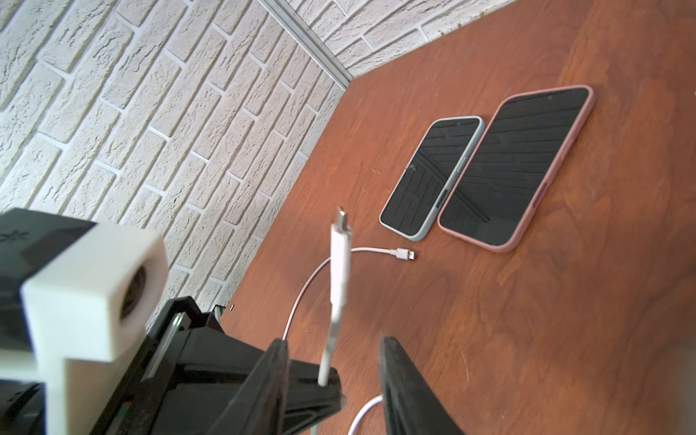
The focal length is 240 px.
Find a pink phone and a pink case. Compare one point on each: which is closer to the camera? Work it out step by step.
Pink phone: pixel (533, 130), depth ≈ 22.3 cm
Pink case: pixel (508, 247), depth ≈ 19.6 cm
Depths: 19.6 < 22.3
Closer to the camera: pink case
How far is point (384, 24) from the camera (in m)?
0.51
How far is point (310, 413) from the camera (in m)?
0.11
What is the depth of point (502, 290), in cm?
19.0
